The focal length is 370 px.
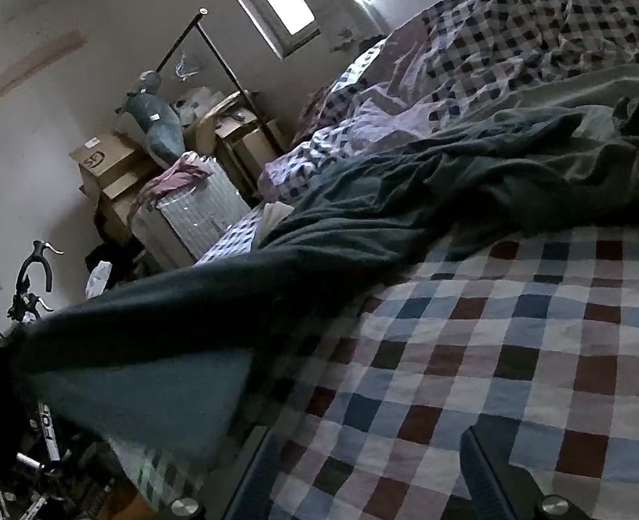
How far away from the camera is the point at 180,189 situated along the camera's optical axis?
1.468 meters

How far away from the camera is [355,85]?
1007mm

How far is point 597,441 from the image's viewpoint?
128 millimetres

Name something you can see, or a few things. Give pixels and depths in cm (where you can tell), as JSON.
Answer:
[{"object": "bicycle", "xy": [34, 303]}, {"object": "bed", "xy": [620, 400], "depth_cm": 13.5}]

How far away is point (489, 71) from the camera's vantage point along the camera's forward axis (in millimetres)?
662

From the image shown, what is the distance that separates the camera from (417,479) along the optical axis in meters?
0.173

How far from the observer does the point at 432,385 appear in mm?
220

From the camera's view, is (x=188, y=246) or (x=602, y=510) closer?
(x=602, y=510)

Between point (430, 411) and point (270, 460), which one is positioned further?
point (430, 411)

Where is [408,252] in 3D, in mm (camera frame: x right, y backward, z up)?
(94, -389, 9)

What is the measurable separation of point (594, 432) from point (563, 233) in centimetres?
21.1

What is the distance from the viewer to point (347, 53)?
1.281m

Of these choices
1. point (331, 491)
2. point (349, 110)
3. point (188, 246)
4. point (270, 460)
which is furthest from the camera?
point (188, 246)

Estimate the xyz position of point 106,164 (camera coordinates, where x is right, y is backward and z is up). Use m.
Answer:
(-1.074, -1.616, 0.527)

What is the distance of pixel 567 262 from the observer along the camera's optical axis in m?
0.261

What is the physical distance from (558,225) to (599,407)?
8.09 inches

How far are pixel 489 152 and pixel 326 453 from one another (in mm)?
325

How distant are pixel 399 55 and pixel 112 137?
157.3 centimetres
